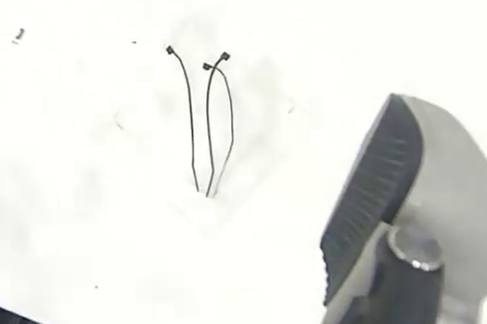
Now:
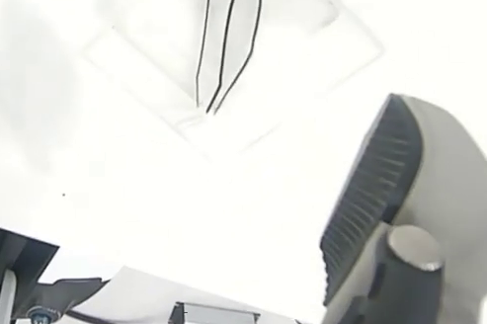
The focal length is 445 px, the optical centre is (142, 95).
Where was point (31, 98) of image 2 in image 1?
[63, 194]
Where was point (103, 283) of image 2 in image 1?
out of view
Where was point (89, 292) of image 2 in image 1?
out of view
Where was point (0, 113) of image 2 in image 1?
[40, 208]
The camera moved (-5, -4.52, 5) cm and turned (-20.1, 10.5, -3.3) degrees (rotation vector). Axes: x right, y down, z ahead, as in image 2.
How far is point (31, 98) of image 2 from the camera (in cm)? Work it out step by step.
In image 1: (63, 194)
Lens distortion: small
Corrected for the turn = (63, 194) rotated by (20.1, -10.5, 3.3) degrees = (-25, 29)
Shift in y = 29 - 98 = -69 px
Pixels from centre = 29 - 95 = -66 px
Depth = (focal length * move down - pixels from centre * move ahead) / shift = (445 * (-4.52) - (-66) * 5) / (-69) = (-2011.4 - (-330)) / (-69) = -1681.4 / (-69) = 24.4 cm
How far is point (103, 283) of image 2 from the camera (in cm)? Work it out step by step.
In image 1: out of view, so can't triangulate
Depth ≈ 87.1 cm
